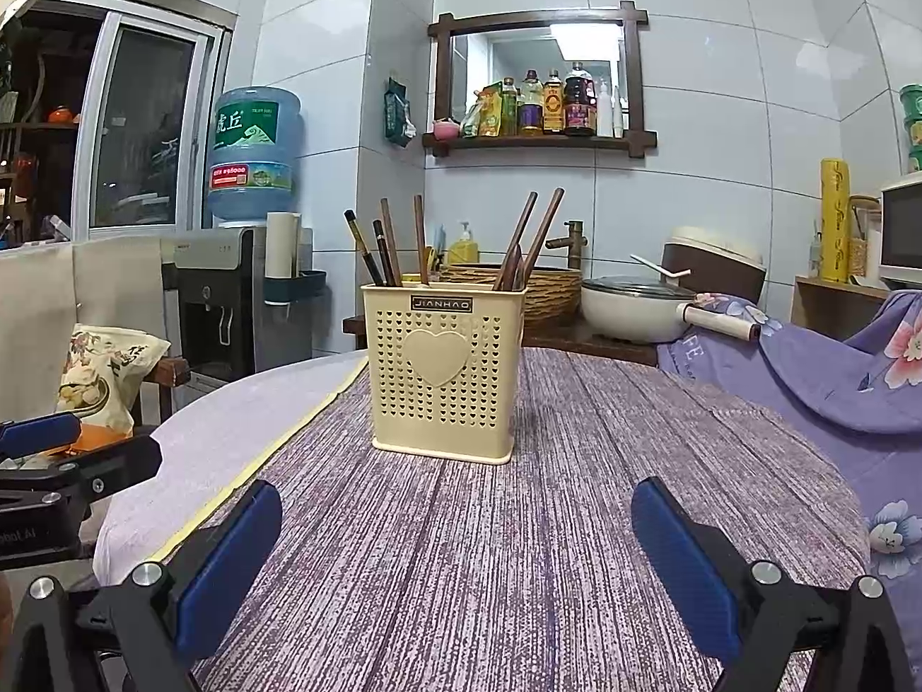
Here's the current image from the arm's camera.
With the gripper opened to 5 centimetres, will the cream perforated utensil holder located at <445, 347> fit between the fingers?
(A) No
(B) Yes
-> A
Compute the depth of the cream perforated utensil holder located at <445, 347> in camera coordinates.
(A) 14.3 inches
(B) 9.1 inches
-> A
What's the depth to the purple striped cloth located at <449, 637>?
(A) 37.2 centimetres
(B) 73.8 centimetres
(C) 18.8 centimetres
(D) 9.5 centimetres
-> C
